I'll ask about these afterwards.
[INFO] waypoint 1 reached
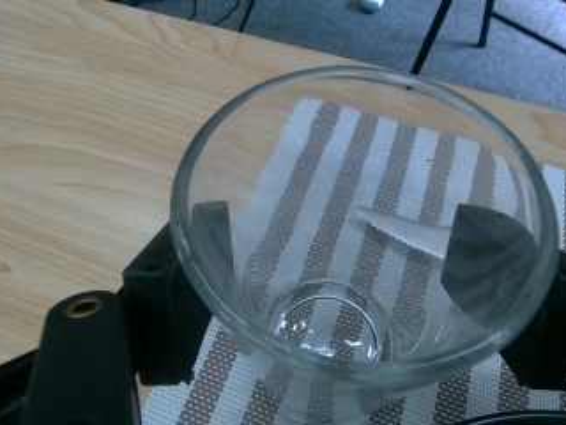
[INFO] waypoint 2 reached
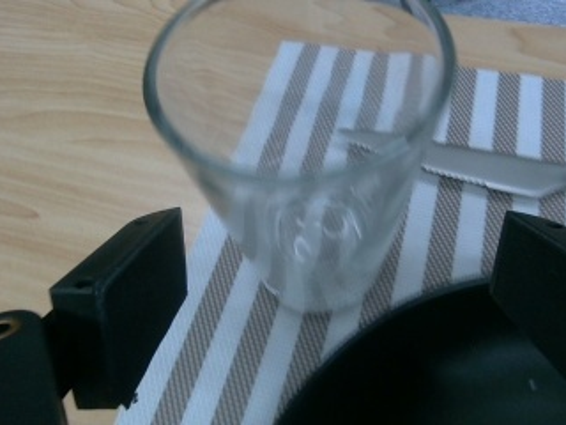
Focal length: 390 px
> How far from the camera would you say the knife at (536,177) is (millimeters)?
Approx. 170 millimetres.
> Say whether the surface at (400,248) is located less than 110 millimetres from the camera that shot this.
Nope.
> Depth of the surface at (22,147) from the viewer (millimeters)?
Approx. 227 millimetres.
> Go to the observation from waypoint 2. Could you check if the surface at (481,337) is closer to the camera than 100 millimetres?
Nope.
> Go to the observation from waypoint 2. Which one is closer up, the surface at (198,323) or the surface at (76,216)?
The surface at (198,323).
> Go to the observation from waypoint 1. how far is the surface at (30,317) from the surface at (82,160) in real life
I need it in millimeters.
Approx. 84 millimetres.
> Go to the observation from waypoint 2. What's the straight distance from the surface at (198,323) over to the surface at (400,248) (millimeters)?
Approx. 94 millimetres.
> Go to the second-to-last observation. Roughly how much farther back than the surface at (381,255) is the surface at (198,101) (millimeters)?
Approx. 90 millimetres.
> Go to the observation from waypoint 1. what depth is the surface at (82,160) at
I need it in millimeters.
Approx. 210 millimetres.
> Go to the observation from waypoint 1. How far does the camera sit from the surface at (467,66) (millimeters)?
Approx. 1144 millimetres.
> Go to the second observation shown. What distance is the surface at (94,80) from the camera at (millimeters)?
Approx. 247 millimetres.
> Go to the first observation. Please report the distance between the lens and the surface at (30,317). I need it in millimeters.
Approx. 168 millimetres.
